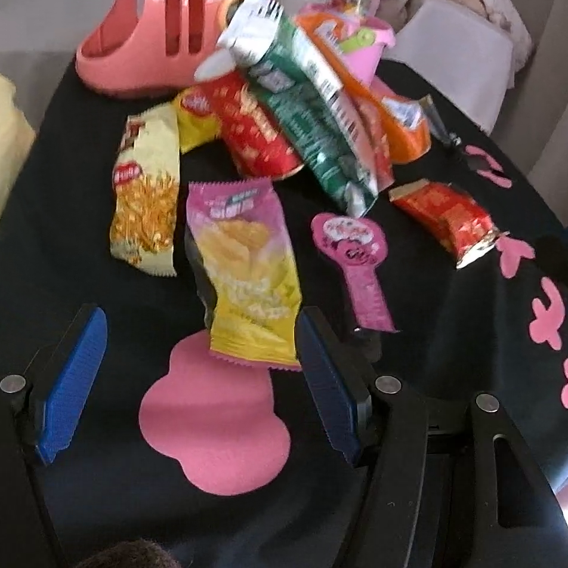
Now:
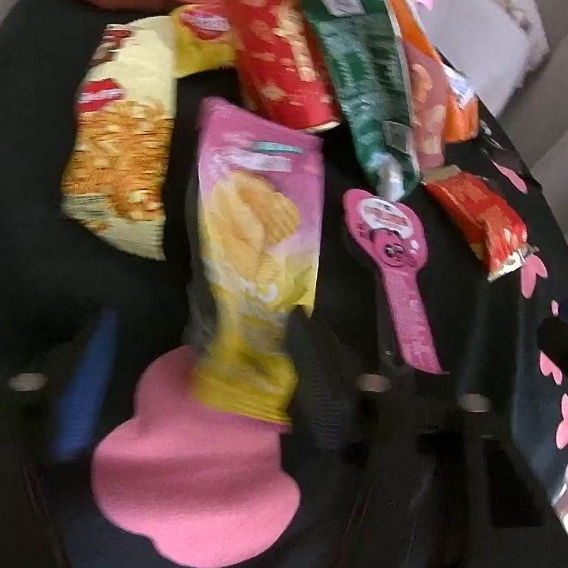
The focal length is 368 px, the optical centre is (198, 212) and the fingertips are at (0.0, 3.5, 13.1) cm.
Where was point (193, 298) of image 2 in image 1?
[203, 299]
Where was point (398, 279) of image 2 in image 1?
[358, 272]
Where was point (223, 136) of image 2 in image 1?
[203, 203]
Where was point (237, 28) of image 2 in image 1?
[216, 112]
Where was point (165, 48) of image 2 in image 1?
[169, 132]
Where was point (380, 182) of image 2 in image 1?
[347, 205]
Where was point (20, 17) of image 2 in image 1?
[56, 113]
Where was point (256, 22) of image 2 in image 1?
[227, 106]
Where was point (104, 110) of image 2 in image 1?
[131, 183]
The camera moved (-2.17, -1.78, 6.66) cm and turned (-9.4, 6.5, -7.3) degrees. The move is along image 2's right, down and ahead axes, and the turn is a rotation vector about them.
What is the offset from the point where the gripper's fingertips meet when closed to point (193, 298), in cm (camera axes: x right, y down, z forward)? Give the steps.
In image 1: (203, 299)
Lens distortion: small
Corrected for the turn = (203, 299) rotated by (9.4, -6.5, 7.3) degrees = (154, 235)
Parallax in y = 235 - 298 = -63 px
Pixels from centre = 235 - 212 = 23 px
Depth = (focal length * move down - pixels from centre * move ahead) / parallax = (368 * (-1.78) - 23 * 6.66) / (-63) = (-655.04 - 153.18) / (-63) = -808.22 / (-63) = 12.8 cm
Right of the camera = (x - centre x) * depth / focal length = (193 - 198) * 12.8 / 368 = -0.2 cm
Down from the camera = (y - centre y) * depth / focal length = (298 - 212) * 12.8 / 368 = 3.0 cm
From the fingertips = (right, down, depth) - fingertips = (-0.2, 3.0, 12.8) - (0.0, 3.5, 13.1) = (-0.2, -0.5, -0.3) cm
Is that point where the fingertips would close? yes
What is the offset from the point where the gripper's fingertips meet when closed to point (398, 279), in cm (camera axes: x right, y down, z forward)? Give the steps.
In image 1: (358, 272)
Lens distortion: too large to triangulate
Depth by eye ~ 14.1 cm
Right of the camera ~ 8.7 cm
Down from the camera ~ 2.9 cm
From the fingertips = (right, down, depth) - fingertips = (8.7, 2.9, 14.1) - (0.0, 3.5, 13.1) = (8.7, -0.6, 1.0) cm
Is that point where the fingertips would close? no
